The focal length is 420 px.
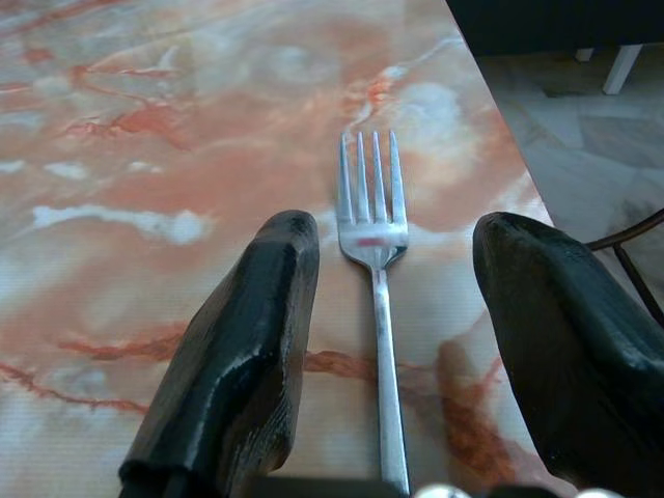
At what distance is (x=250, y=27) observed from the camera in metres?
0.290

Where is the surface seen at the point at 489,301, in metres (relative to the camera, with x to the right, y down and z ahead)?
(0.039, 0.014, 0.100)

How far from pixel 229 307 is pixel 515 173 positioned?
0.444ft

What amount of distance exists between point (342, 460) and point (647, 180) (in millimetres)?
1356

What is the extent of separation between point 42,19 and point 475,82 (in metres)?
0.367

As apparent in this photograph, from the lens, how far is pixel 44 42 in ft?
1.036

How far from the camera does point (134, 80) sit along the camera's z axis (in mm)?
253

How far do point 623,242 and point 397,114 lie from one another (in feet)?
3.526

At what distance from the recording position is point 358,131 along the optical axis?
190 millimetres

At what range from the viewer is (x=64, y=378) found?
4.52 inches

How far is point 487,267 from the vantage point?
97 millimetres

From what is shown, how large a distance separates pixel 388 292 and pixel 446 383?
3.1 centimetres

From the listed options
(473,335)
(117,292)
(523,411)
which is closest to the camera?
(523,411)

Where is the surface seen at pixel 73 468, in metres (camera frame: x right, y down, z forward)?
(-0.060, 0.053, 0.098)

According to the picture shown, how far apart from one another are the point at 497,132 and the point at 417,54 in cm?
8.6

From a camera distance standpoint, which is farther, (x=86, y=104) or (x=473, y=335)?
(x=86, y=104)

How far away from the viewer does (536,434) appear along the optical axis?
7.7 cm

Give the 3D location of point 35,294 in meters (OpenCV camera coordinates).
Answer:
(-0.097, 0.017, 0.138)

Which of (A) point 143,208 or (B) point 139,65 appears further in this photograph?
(B) point 139,65

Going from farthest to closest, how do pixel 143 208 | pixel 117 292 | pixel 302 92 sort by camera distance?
pixel 302 92
pixel 143 208
pixel 117 292

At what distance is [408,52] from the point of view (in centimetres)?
23.9

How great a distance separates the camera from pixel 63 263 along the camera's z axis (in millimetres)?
147

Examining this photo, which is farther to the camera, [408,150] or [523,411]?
[408,150]
